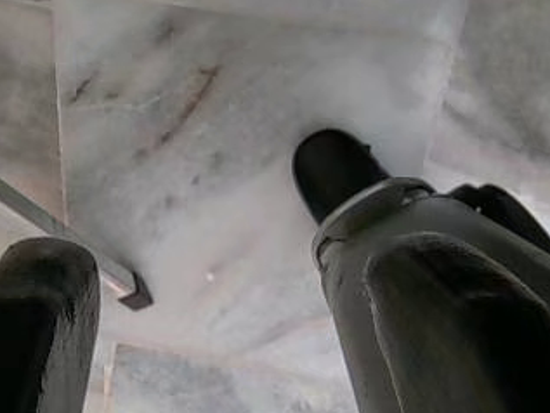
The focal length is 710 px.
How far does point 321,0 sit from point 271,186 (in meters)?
0.168

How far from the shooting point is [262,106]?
64.1cm

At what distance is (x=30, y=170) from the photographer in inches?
26.03

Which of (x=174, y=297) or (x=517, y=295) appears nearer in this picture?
(x=517, y=295)

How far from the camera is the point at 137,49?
642 millimetres

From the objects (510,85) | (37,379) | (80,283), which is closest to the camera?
(37,379)

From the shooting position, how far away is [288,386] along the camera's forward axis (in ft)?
2.192

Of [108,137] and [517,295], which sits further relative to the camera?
[108,137]

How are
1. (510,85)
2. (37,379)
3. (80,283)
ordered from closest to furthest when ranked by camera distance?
(37,379), (80,283), (510,85)

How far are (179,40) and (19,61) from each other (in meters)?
0.155

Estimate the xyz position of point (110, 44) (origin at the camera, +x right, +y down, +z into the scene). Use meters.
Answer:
(-0.152, -0.149, 0.642)

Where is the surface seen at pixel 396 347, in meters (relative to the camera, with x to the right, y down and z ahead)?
(0.016, 0.019, 0.095)

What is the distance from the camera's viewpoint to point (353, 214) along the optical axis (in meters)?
0.355

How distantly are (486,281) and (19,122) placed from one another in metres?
0.638

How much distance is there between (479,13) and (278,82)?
0.177 meters

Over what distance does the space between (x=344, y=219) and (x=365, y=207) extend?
0.013 metres

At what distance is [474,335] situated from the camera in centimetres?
7.6

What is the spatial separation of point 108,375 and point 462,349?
65.0cm

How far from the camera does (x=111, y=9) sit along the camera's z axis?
25.14 inches

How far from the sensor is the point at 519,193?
639 mm

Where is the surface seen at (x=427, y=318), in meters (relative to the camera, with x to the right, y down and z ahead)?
(0.018, 0.013, 0.085)

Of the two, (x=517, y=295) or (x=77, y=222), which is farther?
(x=77, y=222)

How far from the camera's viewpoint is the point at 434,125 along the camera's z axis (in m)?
0.635
